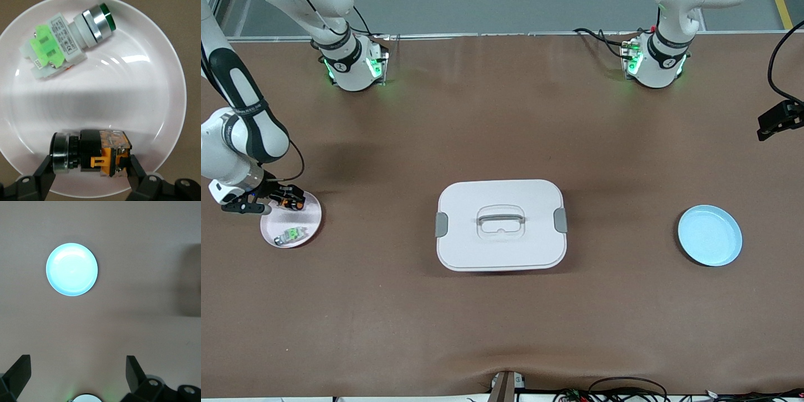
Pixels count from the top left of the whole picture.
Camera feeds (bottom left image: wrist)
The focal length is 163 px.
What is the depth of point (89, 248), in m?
0.568
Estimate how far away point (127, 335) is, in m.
0.632
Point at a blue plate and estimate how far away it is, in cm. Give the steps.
Location: (72, 269)
Endpoints: (71, 243), (71, 296)
Apparent size = 296 - 243 = 53 px
True size ≈ 18.5 cm
Distance = focal length · true size / apparent size = 163 · 18.5 / 53 = 56.9 cm
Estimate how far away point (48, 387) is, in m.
0.718
